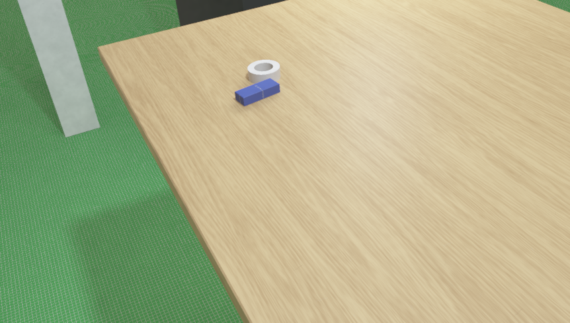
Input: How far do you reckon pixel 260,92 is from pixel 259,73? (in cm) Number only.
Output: 5
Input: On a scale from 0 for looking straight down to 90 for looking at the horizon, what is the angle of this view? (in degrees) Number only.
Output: 54
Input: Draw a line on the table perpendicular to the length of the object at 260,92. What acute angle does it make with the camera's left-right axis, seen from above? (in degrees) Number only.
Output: 58
